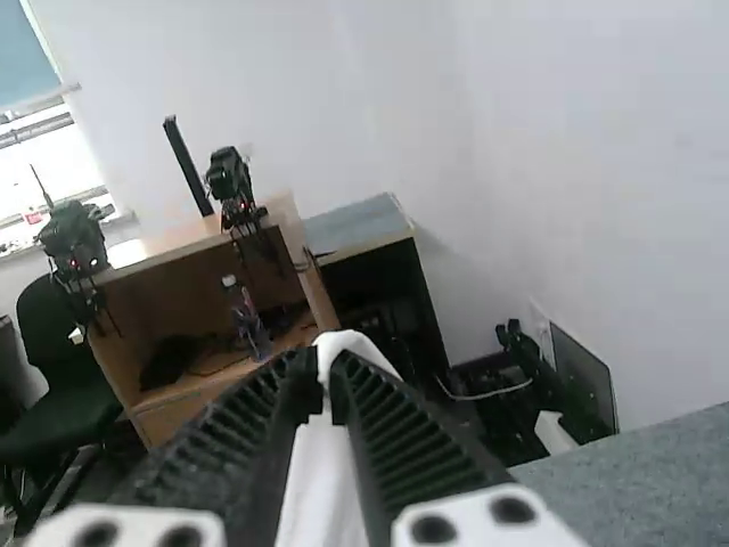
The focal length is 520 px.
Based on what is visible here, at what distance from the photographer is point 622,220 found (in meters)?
0.92

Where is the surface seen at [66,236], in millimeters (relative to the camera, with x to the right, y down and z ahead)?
(-626, -66, 1118)

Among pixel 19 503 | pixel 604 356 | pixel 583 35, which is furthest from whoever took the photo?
pixel 19 503

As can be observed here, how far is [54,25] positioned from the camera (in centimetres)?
151.4

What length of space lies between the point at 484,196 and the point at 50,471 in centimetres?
191.2

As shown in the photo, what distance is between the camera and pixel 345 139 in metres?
1.56

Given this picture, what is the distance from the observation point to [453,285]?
1707 millimetres

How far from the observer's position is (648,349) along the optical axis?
38.96 inches

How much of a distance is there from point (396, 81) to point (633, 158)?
81.1cm

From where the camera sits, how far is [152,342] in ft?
4.96

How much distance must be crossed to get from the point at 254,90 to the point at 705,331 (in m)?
1.28

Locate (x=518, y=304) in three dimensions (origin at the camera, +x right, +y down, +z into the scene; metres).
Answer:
(0.532, 0.125, 1.714)

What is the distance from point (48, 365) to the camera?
211.2cm

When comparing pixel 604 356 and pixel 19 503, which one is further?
pixel 19 503

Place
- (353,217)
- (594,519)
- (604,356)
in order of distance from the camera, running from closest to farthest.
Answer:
(594,519)
(604,356)
(353,217)

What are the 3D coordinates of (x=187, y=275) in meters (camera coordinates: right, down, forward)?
(-0.473, 0.023, 1.437)

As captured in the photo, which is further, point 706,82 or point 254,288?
point 254,288

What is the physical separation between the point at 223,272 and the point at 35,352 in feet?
3.92

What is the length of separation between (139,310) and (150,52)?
2.466ft

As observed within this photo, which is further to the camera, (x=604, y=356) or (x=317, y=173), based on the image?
(x=317, y=173)

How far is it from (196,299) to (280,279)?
0.26 meters

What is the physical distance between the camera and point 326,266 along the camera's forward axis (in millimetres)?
1448

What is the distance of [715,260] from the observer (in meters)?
0.73
